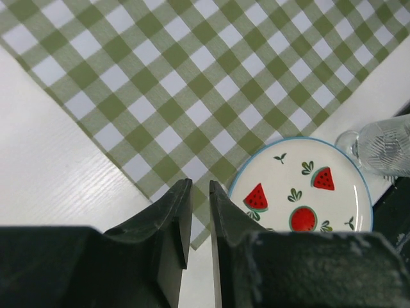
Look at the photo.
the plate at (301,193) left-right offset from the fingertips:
Right: 0.126 metres.
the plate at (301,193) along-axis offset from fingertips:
0.089 metres.
